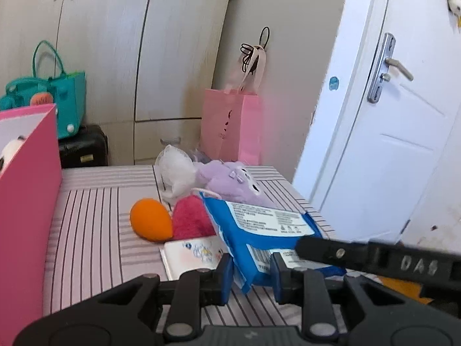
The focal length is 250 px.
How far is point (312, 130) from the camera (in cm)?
58.7
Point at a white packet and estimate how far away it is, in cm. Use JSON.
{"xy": [195, 254], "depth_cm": 21.1}
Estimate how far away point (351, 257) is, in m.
0.133
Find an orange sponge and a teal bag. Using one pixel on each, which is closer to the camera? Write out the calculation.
Orange sponge: at (150, 219), depth ≈ 22.2 cm
Teal bag: at (54, 95), depth ≈ 52.3 cm
Depths: 22.2 < 52.3
Answer: orange sponge
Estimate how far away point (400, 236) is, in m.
1.289
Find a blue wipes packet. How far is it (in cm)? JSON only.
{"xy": [266, 236], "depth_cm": 18.2}
